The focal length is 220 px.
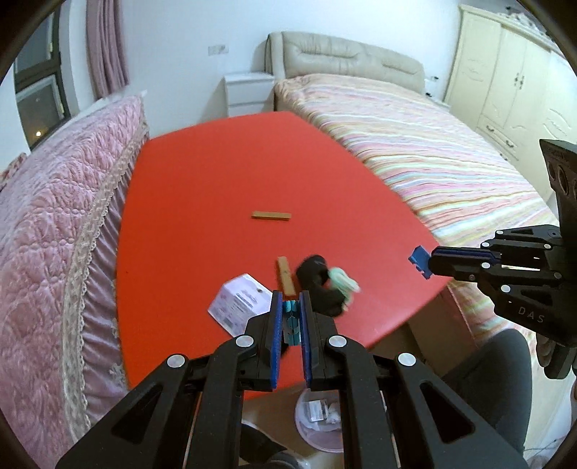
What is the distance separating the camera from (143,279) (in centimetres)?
26.8

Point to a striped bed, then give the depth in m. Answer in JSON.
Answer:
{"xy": [433, 152], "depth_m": 0.744}

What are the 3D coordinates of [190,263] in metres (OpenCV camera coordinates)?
(-0.142, 0.027, 0.291)

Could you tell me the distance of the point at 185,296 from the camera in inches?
10.26

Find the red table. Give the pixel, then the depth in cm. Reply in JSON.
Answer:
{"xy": [231, 173], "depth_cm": 42.8}

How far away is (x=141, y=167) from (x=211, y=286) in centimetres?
42.3

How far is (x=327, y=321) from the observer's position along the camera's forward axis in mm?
95

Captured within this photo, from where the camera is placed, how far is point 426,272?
0.153 meters

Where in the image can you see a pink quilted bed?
[54, 231]

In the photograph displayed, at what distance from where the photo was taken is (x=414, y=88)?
157.7 centimetres

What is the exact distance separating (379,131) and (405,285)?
2.518ft

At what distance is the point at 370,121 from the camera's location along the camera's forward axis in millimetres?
874

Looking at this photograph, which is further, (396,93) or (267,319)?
(396,93)

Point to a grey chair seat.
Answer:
[494,379]

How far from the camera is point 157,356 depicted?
0.206m

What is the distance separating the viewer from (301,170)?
17.57 inches

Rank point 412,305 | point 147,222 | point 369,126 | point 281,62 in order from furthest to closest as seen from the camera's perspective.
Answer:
point 281,62, point 369,126, point 147,222, point 412,305

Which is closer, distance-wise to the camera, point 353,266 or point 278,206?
point 353,266

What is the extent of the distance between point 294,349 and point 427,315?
498 millimetres

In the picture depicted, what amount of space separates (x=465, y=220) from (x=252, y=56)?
6.262 feet

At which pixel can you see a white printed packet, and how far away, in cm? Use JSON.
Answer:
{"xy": [240, 301], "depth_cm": 24.0}

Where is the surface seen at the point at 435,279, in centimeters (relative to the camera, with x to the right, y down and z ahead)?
(22.9, 5.6, 29.5)
